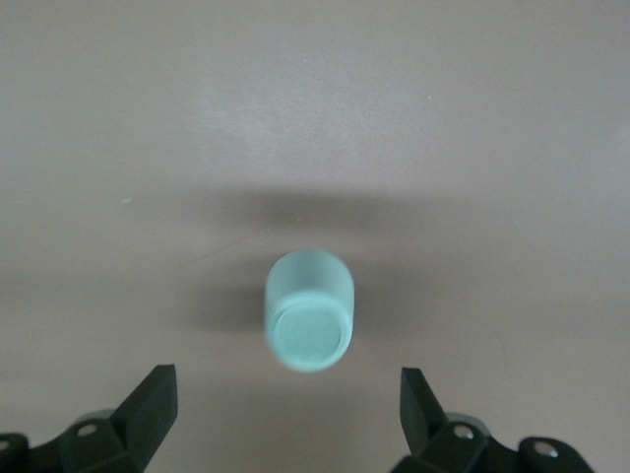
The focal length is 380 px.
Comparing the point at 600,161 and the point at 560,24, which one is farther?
the point at 600,161

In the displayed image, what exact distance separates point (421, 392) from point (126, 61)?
307 mm

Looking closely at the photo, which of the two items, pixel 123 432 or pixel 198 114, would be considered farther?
pixel 198 114

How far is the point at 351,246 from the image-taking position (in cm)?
31.9

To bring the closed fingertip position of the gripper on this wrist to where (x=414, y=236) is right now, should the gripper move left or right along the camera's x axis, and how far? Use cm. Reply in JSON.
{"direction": "right", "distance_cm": 9.2}

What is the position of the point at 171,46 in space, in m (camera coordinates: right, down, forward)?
(-0.111, -0.145, 0.288)

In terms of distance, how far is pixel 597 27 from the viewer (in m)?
0.289

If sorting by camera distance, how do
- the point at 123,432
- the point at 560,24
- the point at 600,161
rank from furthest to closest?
the point at 600,161 > the point at 560,24 > the point at 123,432

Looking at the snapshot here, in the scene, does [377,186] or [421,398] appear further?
[377,186]

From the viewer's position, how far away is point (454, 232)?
31.8 cm

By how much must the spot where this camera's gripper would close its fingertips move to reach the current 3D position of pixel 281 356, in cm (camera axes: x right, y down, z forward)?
(-1.2, 1.5, 7.8)

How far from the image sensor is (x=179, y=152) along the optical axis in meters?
0.303

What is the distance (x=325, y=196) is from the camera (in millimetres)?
311

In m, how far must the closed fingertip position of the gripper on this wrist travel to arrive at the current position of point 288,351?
0.078

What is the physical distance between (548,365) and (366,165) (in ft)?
0.809

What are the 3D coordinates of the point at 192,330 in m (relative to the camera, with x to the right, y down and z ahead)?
(-0.109, 0.081, 0.332)

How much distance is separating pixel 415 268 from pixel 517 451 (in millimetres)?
227

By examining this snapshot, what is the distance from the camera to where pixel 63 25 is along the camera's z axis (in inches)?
11.16

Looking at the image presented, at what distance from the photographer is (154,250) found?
318 millimetres

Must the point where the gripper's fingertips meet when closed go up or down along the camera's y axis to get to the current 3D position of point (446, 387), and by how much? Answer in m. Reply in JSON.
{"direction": "down", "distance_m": 0.077}

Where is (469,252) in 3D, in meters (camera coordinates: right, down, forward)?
(0.128, 0.012, 0.322)

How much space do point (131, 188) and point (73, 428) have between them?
0.238m

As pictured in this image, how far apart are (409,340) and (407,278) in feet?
0.188

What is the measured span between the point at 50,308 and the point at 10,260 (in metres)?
0.051

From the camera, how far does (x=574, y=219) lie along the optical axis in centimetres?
31.8

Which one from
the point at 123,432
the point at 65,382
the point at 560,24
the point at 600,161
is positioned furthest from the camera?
the point at 65,382

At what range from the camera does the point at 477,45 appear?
0.953ft
